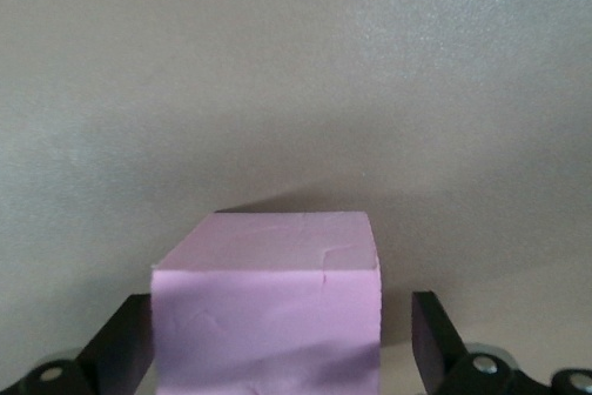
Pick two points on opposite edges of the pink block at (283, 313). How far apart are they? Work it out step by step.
Real size ≈ 5.8 cm
Endpoints: (153, 313), (379, 313)
Apparent size = 379 - 153 = 226 px
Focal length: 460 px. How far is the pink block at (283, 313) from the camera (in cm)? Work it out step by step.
Distance = focal length × real size / apparent size = 460 × 5.8 / 226 = 11.8 cm
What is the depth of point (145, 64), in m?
0.18
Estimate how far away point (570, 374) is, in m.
0.10
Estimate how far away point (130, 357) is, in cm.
13.0
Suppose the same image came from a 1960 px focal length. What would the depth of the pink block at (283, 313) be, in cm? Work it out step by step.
Distance = focal length × real size / apparent size = 1960 × 5.8 / 226 = 50.3 cm
